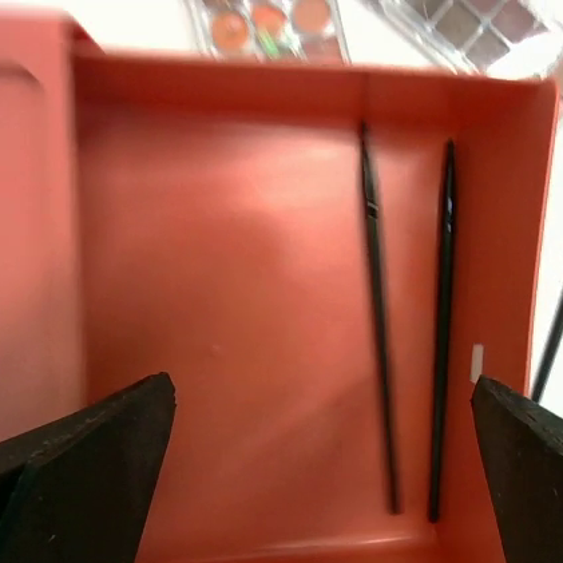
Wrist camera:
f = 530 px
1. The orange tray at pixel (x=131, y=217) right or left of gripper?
Left
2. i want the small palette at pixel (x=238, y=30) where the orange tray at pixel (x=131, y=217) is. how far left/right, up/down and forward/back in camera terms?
Left: 25 mm / down: 105 mm / back: 66 mm
